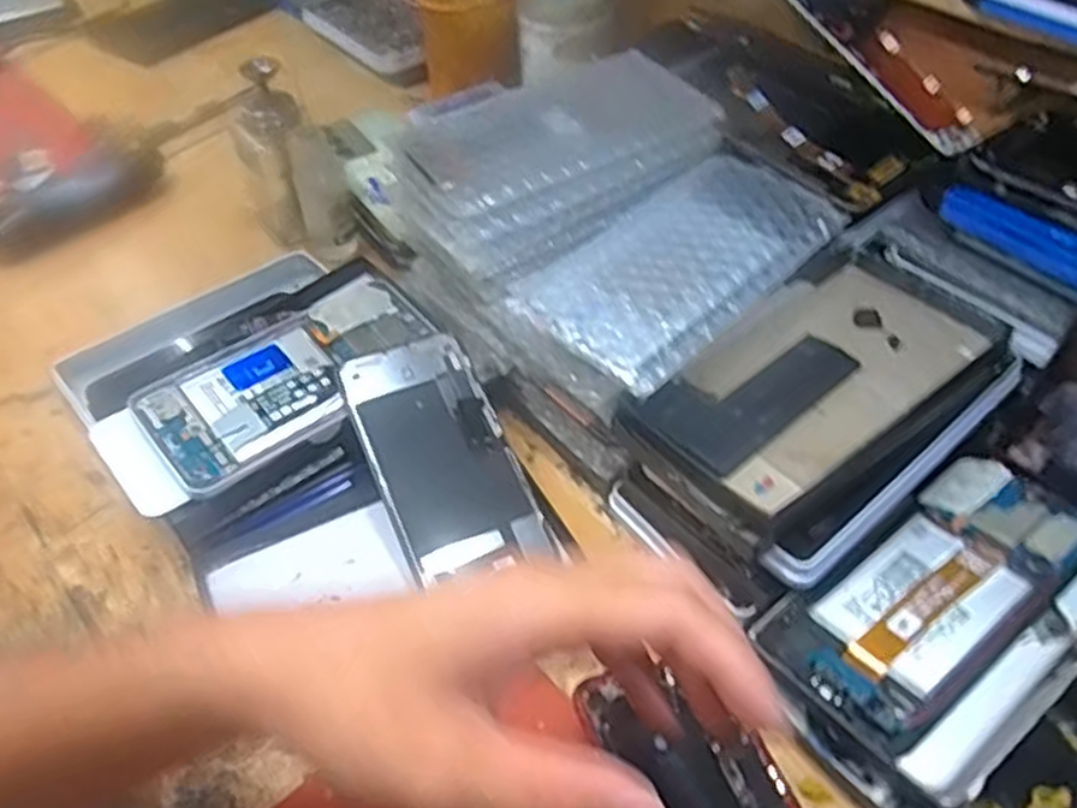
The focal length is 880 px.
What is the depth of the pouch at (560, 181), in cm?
49.2
